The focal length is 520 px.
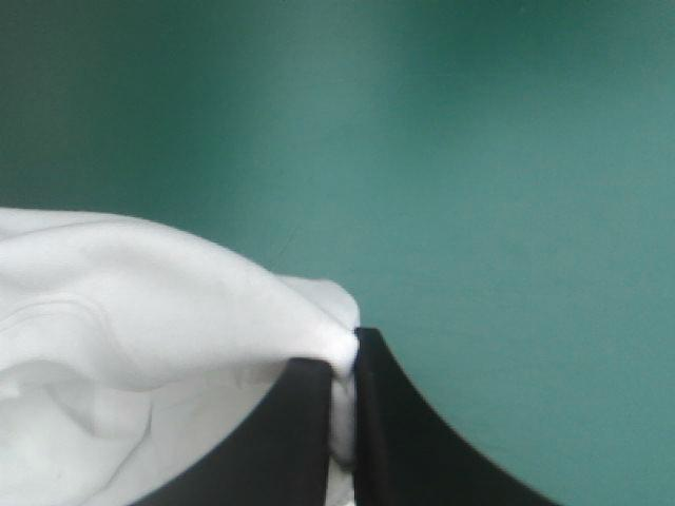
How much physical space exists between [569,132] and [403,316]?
144mm

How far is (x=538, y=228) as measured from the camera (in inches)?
11.13

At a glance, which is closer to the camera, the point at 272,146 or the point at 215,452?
the point at 215,452

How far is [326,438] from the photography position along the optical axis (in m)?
0.080

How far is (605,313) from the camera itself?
0.271 meters

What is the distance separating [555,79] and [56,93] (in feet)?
0.942

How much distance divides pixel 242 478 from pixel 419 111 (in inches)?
10.35

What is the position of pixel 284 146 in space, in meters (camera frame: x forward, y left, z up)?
(0.291, 0.029, 0.046)

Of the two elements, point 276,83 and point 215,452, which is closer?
point 215,452

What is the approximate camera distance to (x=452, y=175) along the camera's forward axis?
0.290 meters

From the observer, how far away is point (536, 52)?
1.034ft

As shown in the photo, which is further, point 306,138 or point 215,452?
point 306,138

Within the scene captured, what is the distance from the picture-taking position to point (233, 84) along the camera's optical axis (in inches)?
11.86

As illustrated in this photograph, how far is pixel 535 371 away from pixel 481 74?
0.558 feet

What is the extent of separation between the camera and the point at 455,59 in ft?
1.024

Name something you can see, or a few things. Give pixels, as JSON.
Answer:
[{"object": "T-shirt", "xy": [211, 315]}]

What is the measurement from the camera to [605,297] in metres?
0.273

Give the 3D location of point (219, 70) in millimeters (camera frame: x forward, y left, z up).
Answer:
(304, 68, 92)
